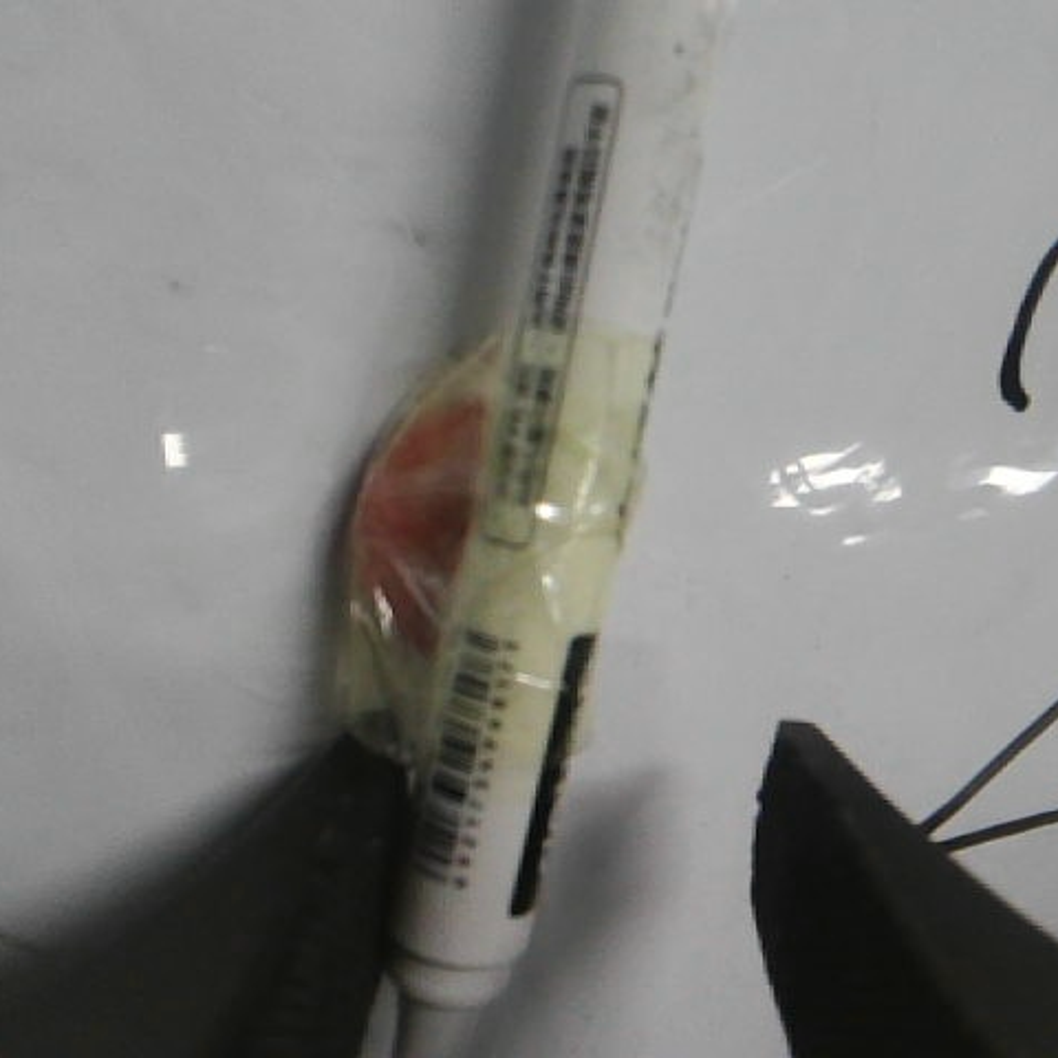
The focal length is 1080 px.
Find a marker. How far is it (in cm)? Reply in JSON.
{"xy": [571, 369], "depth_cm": 9.3}
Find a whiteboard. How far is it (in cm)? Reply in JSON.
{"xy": [175, 221], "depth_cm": 10.6}
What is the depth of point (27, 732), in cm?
10.6
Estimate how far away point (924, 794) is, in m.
0.148
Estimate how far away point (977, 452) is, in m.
0.148
